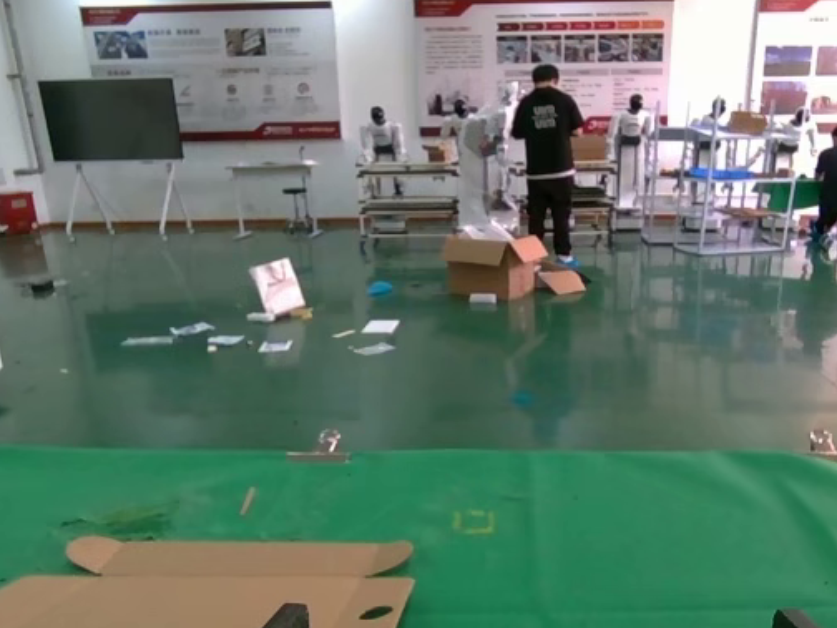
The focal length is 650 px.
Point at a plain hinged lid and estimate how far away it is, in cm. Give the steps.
Location: (97, 555)
Opposite edges: (67, 555), (404, 562)
Apparent size = sqrt((404 - 67)^2 + (562 - 555)^2) = 337 px
Real size: about 29.7 cm
Depth = focal length * real size / apparent size = 650 * 29.7 / 337 = 57.3 cm
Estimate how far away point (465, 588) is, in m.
0.540
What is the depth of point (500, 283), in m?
4.377
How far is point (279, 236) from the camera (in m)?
7.079
